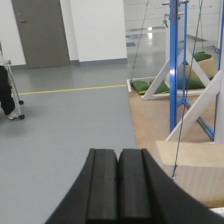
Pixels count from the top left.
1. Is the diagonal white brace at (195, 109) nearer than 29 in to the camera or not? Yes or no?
No.
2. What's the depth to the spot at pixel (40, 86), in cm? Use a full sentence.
The spot at pixel (40, 86) is at a depth of 378.1 cm.
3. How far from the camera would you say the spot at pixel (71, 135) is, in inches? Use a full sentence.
The distance between the lens and the spot at pixel (71, 135) is 83.8 in.
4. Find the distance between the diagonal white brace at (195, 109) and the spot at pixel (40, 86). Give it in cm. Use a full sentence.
A straight line from the diagonal white brace at (195, 109) to the spot at pixel (40, 86) would be 283.1 cm long.
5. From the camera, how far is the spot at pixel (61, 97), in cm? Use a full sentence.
The z-distance from the camera to the spot at pixel (61, 97) is 315.4 cm.
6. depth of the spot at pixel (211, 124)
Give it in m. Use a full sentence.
In camera coordinates, the spot at pixel (211, 124) has a depth of 2.034 m.
